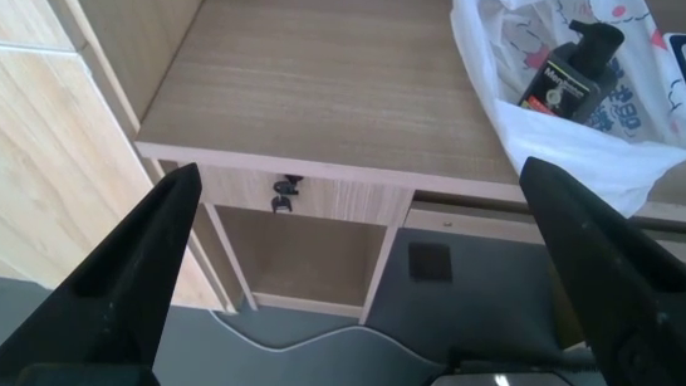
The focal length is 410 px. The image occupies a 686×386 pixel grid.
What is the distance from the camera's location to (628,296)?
0.09 meters

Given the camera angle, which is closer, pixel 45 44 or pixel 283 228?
pixel 45 44

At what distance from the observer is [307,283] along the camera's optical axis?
957 mm

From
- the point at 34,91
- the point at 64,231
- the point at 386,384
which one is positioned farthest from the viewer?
the point at 386,384

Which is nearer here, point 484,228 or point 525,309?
point 484,228

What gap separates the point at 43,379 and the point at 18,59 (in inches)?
16.40

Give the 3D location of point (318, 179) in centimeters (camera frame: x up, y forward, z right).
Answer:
(1.6, 48.2, -3.0)

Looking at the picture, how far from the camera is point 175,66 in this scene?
1.636 ft

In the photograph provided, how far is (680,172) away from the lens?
46.8cm

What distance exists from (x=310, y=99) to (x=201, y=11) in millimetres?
228

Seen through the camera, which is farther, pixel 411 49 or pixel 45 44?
pixel 411 49

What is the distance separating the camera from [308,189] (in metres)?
0.50

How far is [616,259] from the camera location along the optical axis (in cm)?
9.0

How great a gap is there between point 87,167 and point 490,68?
0.47 m

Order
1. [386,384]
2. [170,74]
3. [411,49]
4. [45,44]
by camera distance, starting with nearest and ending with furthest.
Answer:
[45,44] < [170,74] < [411,49] < [386,384]

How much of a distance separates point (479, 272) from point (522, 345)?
0.20 m

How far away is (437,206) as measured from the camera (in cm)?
53.4

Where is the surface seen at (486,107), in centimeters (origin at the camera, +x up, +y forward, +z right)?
(8.3, 41.1, 13.9)

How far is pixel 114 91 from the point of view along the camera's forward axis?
403 mm

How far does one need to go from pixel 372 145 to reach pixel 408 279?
0.74 metres

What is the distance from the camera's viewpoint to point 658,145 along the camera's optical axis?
370mm

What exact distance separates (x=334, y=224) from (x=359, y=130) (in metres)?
0.60

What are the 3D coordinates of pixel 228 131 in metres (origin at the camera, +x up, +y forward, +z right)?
(0.067, 0.448, -0.127)
